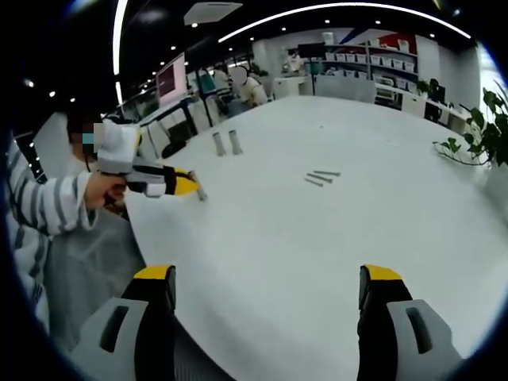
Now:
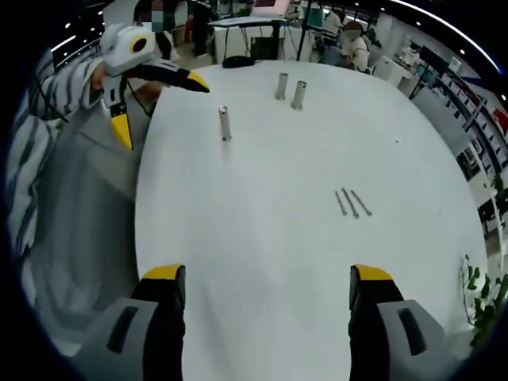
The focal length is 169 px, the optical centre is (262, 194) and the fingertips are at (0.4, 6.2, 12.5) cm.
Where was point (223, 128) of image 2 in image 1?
[198, 191]
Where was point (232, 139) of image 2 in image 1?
[208, 196]
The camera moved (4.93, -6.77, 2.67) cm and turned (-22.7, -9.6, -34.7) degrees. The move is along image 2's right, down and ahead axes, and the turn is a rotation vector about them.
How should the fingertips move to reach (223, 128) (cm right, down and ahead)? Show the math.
In image 1: (198, 191)
Lens distortion: small
Without the rotation = (198, 191) rotated by (22.7, 9.6, 34.7) degrees = (256, 93)
Shift in y = 93 - 128 = -35 px
Pixels from centre = 93 - 194 = -101 px
Depth = (focal length * move down - pixels from centre * move ahead) / shift = (169 * (-6.77) - (-101) * 2.67) / (-35) = (-1144.13 - (-269.67)) / (-35) = -874.46 / (-35) = 25.0 cm
Right of the camera ≈ -6.2 cm
Down from the camera ≈ -10.4 cm
Offset = (right, down, depth) - fingertips = (-6.2, -10.4, 25.0) - (0.4, 6.2, 12.5) = (-6.6, -16.6, 12.5) cm
Would closing now pinch that exact spot? no
